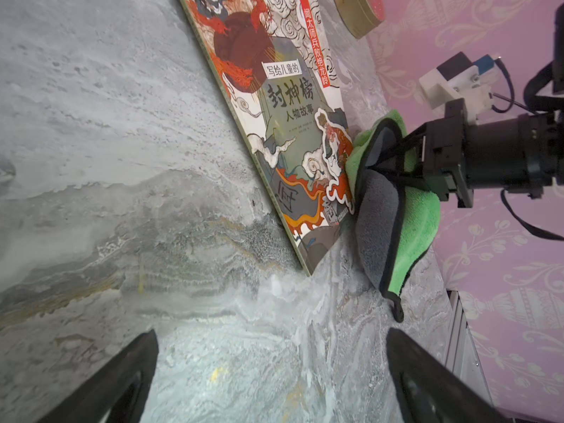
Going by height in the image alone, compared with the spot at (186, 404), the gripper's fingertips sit higher.
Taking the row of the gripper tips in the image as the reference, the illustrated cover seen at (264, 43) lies above it.
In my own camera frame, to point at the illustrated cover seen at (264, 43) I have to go up.
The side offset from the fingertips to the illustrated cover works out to 0.007 meters to the left.
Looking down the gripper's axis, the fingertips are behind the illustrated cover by 0.204 meters.
